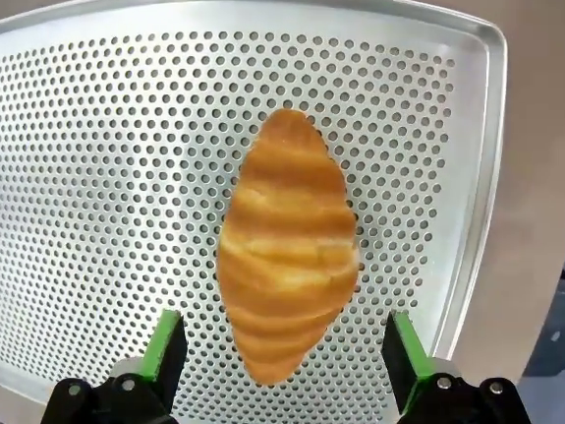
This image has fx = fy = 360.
Looking through the camera, the perforated metal tray located at (86, 173) is about 192 mm away.
The z-distance from the camera to the bread located at (288, 263) is 148 mm.
The camera sees point (84, 393) at a depth of 78 mm.
In this image, the depth of point (366, 393) is roughly 218 mm.
Point (418, 109) lies at roughly 178 mm from the camera.
Relative to the camera, point (304, 184) sits at a depth of 152 mm.
